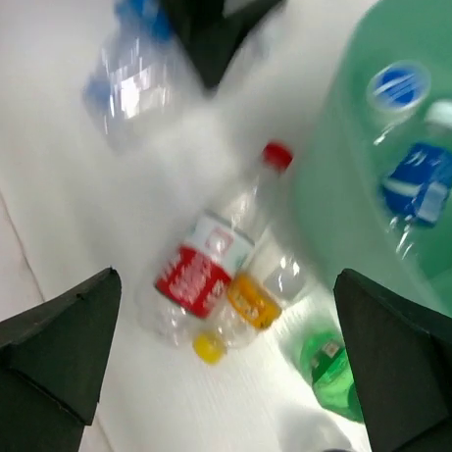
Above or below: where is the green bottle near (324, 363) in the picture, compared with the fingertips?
below

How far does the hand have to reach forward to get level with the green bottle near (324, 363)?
0.038 m

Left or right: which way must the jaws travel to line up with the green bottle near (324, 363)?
right

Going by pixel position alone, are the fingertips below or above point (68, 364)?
above

